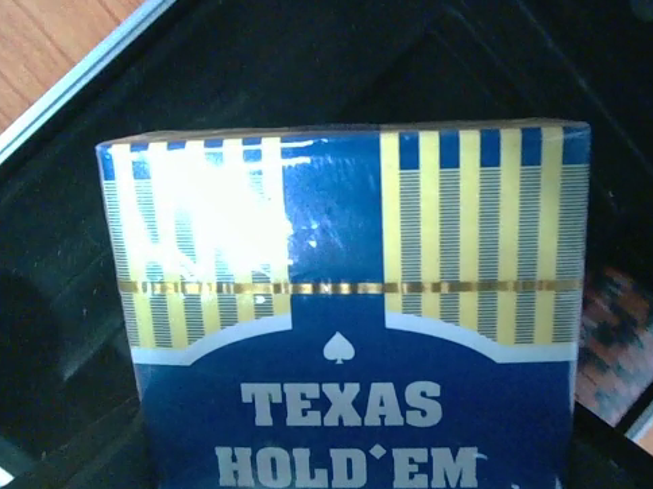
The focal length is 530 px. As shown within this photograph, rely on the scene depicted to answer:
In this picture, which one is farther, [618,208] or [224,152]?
[618,208]

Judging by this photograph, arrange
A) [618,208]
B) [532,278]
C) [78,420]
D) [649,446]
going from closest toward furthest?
[532,278] < [78,420] < [618,208] < [649,446]

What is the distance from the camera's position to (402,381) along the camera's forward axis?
0.246ft

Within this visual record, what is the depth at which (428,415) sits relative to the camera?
76 mm

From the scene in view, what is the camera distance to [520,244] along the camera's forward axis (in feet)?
0.228

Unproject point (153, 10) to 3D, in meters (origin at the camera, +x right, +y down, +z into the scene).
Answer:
(-0.045, -0.061, 0.136)

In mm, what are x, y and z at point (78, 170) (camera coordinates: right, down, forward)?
(-70, -21, 152)

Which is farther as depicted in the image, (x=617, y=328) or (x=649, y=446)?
(x=649, y=446)

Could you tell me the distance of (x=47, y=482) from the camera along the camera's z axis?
0.068 meters

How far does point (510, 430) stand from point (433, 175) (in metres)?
0.039

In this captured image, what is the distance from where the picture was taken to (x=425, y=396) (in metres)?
0.075

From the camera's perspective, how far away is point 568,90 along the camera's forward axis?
0.564ft

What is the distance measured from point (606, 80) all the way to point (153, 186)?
154 mm

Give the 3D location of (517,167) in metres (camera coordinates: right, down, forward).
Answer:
(0.025, -0.010, 0.067)

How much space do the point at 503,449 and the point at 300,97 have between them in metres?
0.120

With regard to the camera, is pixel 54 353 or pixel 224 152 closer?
pixel 224 152

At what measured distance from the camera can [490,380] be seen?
7.4 cm

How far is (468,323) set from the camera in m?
0.072

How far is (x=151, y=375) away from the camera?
0.080 meters

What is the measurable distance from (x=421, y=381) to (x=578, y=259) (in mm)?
27

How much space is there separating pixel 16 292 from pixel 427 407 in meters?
0.131

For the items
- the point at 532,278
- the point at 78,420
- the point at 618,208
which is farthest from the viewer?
the point at 618,208
